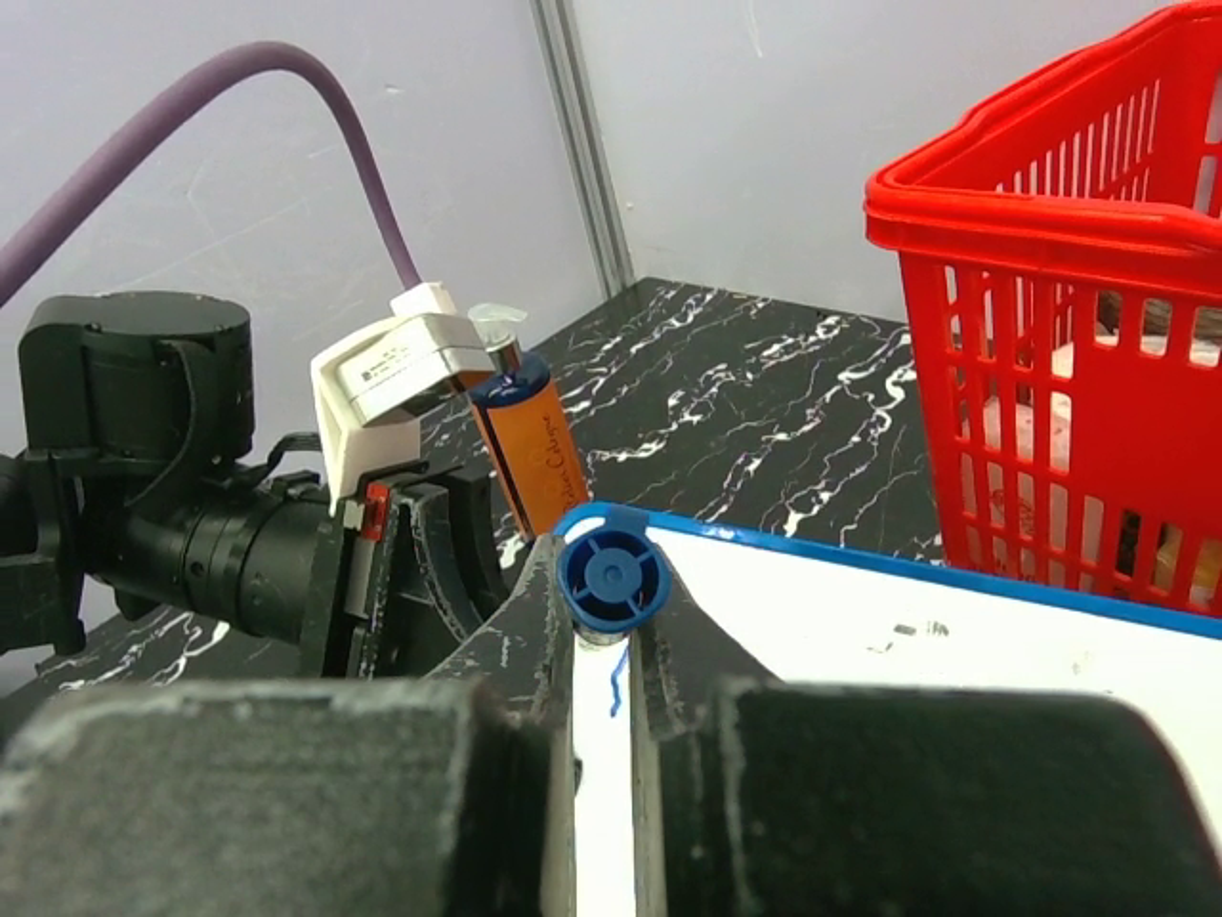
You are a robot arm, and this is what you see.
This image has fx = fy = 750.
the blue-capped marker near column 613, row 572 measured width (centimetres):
1.4
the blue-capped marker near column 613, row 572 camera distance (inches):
3.7
